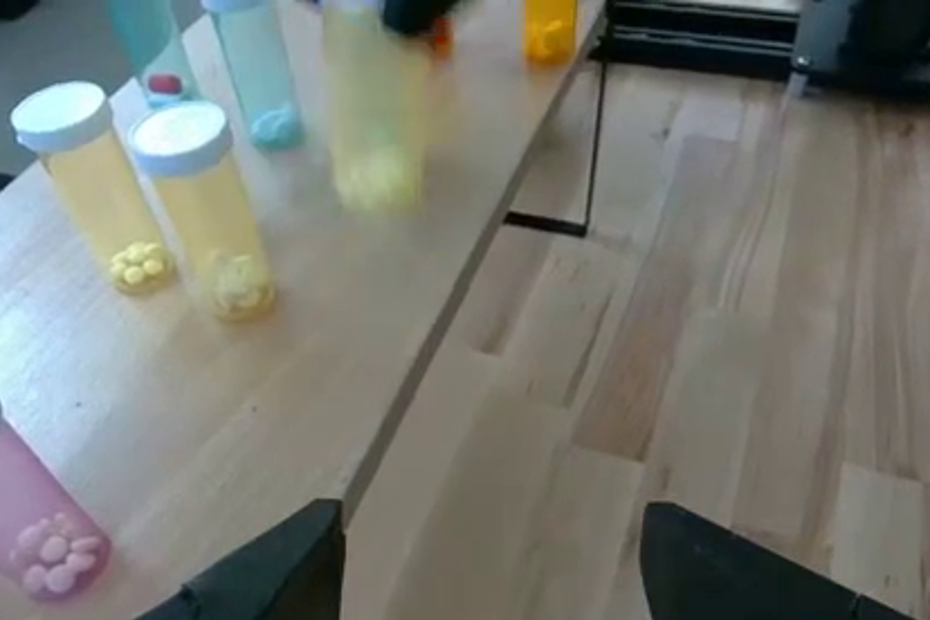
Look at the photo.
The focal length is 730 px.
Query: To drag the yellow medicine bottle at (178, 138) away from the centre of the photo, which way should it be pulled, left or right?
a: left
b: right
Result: a
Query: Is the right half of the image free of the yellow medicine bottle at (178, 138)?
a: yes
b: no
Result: a
